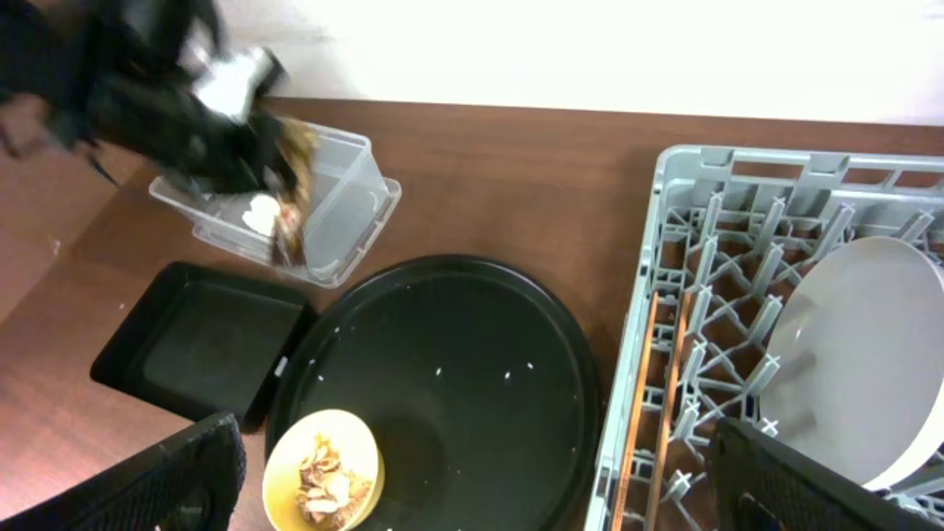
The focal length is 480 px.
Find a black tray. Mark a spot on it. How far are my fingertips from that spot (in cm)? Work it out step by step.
Where the fingertips would meet: pixel (466, 439), depth ≈ 9.5 cm
Black tray: pixel (214, 325), depth ≈ 65.9 cm
Ahead = object depth - fingertip depth = 65.9 - 9.5 = 56.4 cm
Right of the fingertips ≈ -35.0 cm
Down from the fingertips ≈ 5.0 cm
Distance = sqrt(ahead^2 + right^2 + down^2) = sqrt(56.4^2 + (-35.0)^2 + 5.0^2) = 66.6 cm
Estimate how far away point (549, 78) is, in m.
0.689
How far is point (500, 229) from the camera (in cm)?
62.9
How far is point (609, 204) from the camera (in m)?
0.607
